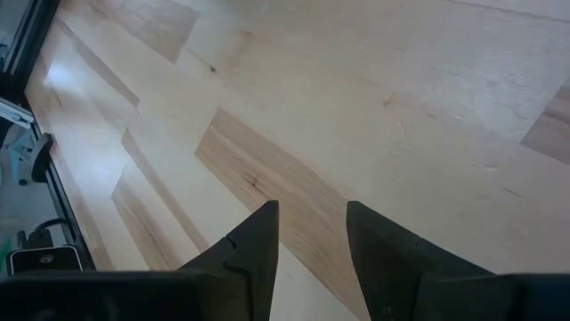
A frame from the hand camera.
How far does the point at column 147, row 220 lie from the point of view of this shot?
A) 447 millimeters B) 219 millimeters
B

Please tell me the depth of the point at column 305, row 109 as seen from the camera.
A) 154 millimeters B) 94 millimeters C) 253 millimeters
A

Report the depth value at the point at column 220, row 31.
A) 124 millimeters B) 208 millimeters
B

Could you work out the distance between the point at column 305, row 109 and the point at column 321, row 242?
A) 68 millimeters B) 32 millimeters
A

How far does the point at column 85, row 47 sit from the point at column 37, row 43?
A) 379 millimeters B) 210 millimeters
B

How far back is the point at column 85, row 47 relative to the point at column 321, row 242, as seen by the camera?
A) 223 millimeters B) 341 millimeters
A

